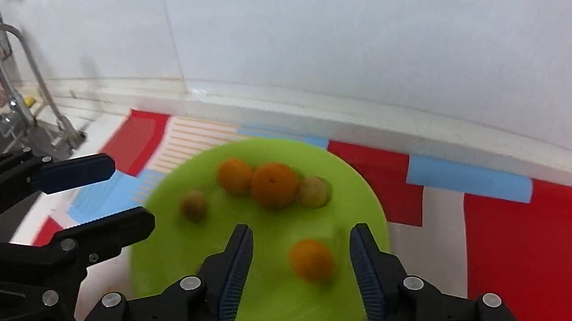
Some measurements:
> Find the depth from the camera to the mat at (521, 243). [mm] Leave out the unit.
199
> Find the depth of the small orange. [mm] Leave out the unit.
184
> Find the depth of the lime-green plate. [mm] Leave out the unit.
175
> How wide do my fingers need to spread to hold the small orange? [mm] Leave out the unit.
35
